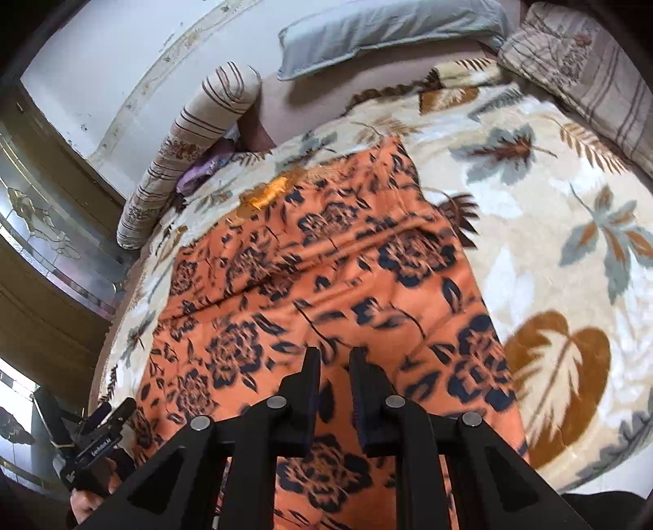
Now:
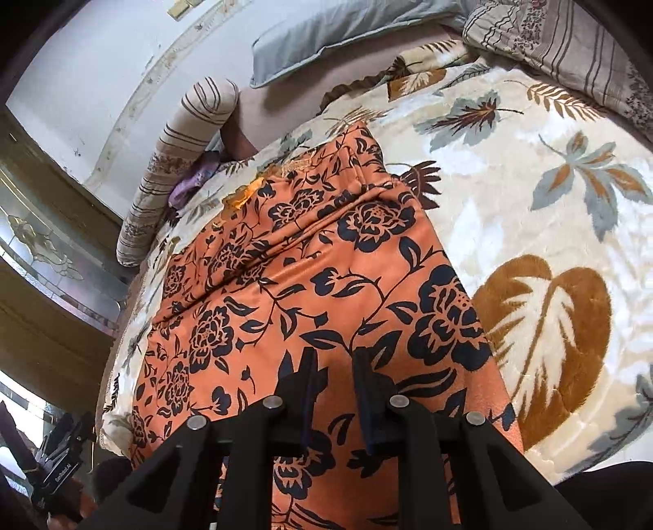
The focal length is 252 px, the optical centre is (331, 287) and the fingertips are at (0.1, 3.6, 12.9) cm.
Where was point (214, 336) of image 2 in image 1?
[241, 352]
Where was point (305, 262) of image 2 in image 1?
[344, 288]
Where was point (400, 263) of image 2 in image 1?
[441, 304]
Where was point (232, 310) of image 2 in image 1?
[262, 328]
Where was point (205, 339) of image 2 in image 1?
[229, 354]
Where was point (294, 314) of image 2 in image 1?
[333, 342]
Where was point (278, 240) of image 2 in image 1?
[311, 256]
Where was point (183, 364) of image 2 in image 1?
[199, 372]
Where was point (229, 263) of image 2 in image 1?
[254, 272]
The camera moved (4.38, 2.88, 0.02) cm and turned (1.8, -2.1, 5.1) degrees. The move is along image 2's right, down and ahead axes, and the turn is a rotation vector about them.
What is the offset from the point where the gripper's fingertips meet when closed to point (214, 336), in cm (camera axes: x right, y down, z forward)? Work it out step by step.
Match in image 1: (241, 352)
Lens distortion: too large to triangulate
Estimated depth: about 23.2 cm
Right of the camera: about -11.8 cm
Down from the camera: about 4.9 cm
From the fingertips = (right, down, depth) - fingertips = (-11.8, 4.9, 23.2) - (0.1, 3.6, 12.9) = (-11.9, 1.3, 10.3) cm
If I closed now, would that point be between the fingertips? no
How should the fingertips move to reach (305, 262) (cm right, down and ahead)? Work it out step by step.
Match in image 1: (344, 288)
Lens distortion: small
Without the rotation = (344, 288) rotated by (-1.8, 2.1, -5.1) degrees = (354, 294)
Shift in x = 354 - 305 = 49 px
Pixels from centre = 354 - 331 = 23 px
Depth = (focal length * move right - pixels from centre * move ahead) / shift = (252 * 4.38 - 23 * 0.02) / 49 = (1103.76 - 0.46) / 49 = 1103.3 / 49 = 22.5 cm
Right of the camera = (x - centre x) * depth / focal length = (305 - 331) * 22.5 / 252 = -2.3 cm
Down from the camera = (y - centre y) * depth / focal length = (262 - 287) * 22.5 / 252 = -2.2 cm
From the fingertips = (right, down, depth) - fingertips = (-2.3, -2.2, 22.5) - (0.1, 3.6, 12.9) = (-2.4, -5.8, 9.6) cm
If I closed now, would that point be between the fingertips? no
